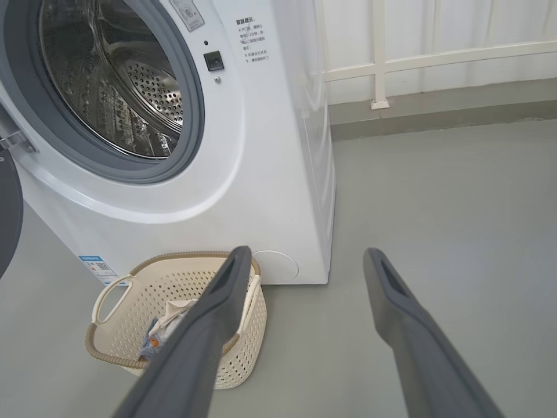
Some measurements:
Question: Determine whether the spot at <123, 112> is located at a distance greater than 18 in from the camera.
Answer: Yes.

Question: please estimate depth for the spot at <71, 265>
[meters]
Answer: Roughly 0.875 m.

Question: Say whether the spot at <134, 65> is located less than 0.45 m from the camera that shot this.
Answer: No.

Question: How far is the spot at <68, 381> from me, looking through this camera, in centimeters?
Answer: Roughly 56.0 cm.

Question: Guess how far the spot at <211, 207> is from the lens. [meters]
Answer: Roughly 0.491 m.

